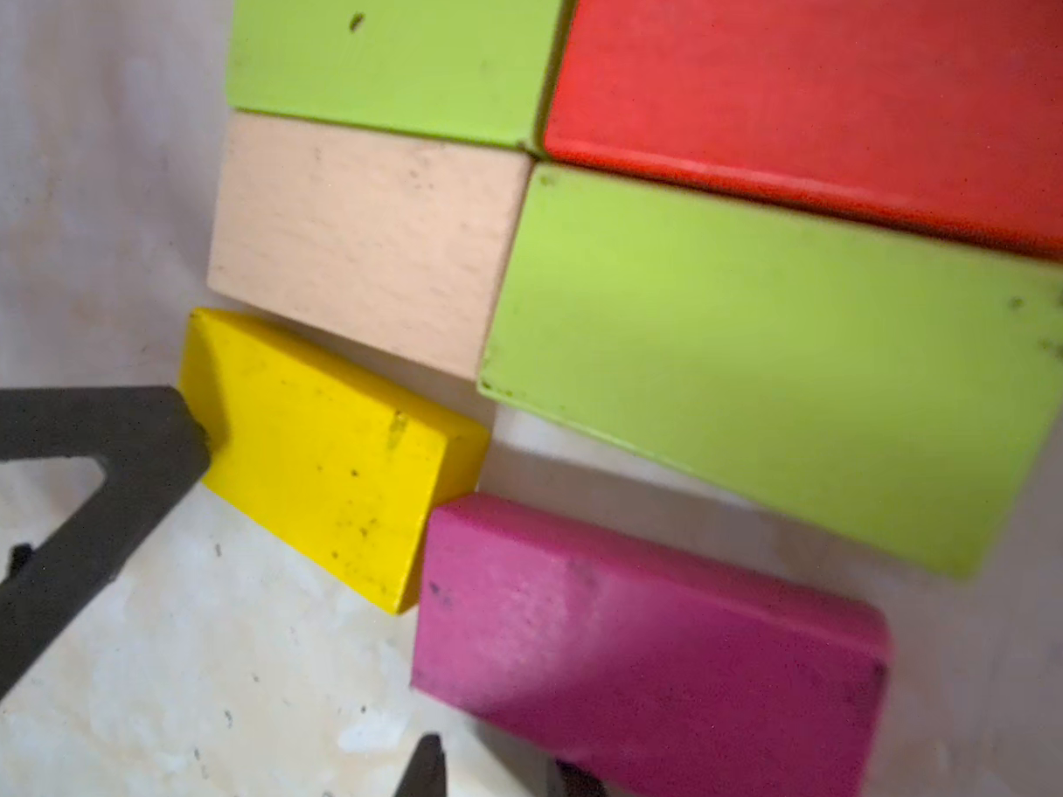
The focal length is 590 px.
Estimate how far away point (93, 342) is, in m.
0.151
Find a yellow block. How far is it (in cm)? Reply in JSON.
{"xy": [341, 456], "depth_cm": 9.6}
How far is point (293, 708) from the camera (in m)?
0.128
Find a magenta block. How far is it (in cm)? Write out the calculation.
Pixel: (684, 675)
Opposite edges: (419, 619), (869, 749)
Apparent size = √((869 − 419)² + (749 − 619)²) = 468 px
True size ≈ 5.9 cm
Distance = focal length × true size ÷ apparent size = 590 × 5.9 ÷ 468 = 7.4 cm
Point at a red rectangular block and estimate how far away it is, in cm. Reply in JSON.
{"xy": [953, 81], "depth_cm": 5.6}
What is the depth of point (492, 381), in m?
0.082
